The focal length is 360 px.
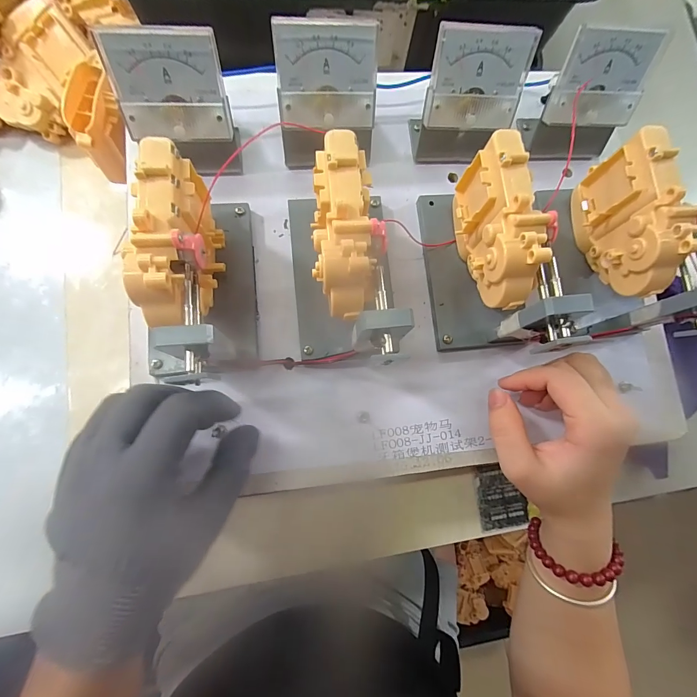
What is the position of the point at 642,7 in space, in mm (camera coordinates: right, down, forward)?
(349, -403, 434)

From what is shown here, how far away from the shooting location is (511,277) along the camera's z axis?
0.681 ft

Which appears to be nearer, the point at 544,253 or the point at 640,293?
the point at 544,253

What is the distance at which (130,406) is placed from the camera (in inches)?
6.95

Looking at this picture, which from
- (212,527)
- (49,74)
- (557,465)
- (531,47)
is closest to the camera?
(212,527)

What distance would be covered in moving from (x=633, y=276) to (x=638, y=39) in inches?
6.25

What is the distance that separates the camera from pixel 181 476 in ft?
0.581

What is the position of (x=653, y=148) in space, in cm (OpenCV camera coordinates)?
(18.3, -11.9, 21.6)

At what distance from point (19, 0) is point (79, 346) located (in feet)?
0.924

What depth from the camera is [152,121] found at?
0.794ft

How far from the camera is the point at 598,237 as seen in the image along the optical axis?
0.859 feet

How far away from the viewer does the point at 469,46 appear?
0.236 m

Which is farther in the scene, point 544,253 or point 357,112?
point 357,112

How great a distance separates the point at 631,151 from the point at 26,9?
1.539 feet

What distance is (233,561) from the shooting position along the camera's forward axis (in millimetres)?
289

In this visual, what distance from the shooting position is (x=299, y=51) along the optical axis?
0.229 m

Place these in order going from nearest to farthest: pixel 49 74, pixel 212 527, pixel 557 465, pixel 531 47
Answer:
pixel 212 527 → pixel 557 465 → pixel 531 47 → pixel 49 74

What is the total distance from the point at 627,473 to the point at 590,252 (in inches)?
8.36

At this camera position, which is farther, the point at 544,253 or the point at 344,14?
the point at 344,14

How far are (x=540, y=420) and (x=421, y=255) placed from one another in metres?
0.151

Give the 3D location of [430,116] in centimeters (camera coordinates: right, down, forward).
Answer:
(5.8, -16.2, 25.7)

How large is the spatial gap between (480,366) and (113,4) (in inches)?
17.62

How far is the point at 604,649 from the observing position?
25.5 cm
